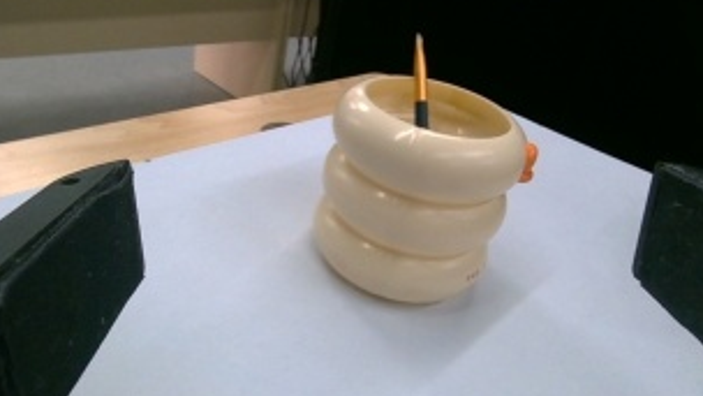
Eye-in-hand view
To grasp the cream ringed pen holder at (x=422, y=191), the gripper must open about 94 mm.
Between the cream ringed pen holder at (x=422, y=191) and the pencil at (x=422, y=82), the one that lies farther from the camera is the pencil.
